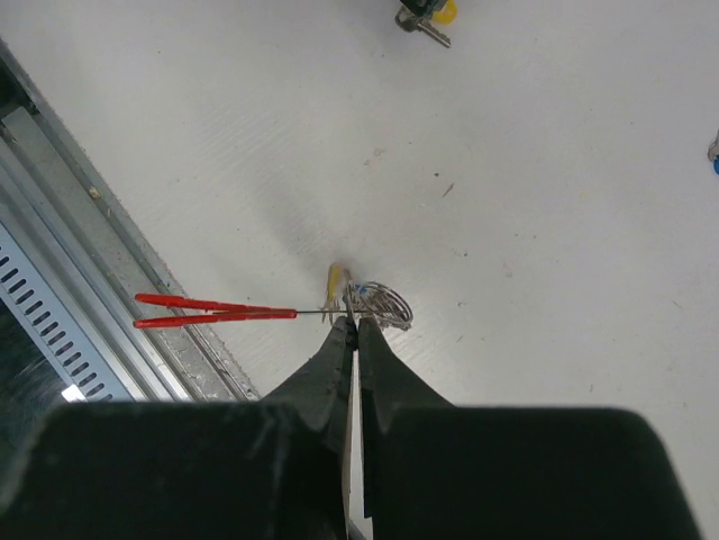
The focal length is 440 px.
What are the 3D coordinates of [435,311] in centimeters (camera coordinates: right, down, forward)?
(6.4, 3.3, 37.6)

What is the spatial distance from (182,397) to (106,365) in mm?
70

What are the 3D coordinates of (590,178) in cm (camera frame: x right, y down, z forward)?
(20.0, -8.3, 38.0)

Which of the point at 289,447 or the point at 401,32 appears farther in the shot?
the point at 401,32

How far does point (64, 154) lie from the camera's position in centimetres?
36.1

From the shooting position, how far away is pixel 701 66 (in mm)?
382

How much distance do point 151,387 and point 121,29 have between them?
30.0 cm

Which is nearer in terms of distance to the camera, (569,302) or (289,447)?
(289,447)

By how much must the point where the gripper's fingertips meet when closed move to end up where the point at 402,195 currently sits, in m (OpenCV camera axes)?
(0.037, -0.084, 0.223)

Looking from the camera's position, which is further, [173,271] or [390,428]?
[173,271]

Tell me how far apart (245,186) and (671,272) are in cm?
38.0

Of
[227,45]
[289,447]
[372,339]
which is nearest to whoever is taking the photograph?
[289,447]

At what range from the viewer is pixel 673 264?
38.5 cm

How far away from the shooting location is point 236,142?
14.39 inches

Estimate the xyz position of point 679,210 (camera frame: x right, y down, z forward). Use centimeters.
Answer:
(28.2, -5.5, 38.4)

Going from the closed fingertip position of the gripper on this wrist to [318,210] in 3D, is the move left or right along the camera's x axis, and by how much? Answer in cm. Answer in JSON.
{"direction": "left", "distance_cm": 3.5}

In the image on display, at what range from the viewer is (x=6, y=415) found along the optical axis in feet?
1.194

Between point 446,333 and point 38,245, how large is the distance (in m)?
0.352

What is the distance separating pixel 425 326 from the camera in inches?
14.81

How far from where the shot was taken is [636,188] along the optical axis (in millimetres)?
382

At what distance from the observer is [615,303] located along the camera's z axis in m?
0.383

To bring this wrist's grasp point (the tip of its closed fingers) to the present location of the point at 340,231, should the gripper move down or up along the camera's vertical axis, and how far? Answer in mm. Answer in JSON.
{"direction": "up", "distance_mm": 53}

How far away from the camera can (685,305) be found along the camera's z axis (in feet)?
1.266

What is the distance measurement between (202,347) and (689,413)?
1.422ft

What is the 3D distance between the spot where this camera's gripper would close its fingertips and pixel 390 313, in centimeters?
22.5

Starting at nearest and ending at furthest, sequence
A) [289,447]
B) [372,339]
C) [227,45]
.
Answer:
[289,447] < [372,339] < [227,45]

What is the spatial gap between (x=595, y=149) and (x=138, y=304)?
416 millimetres
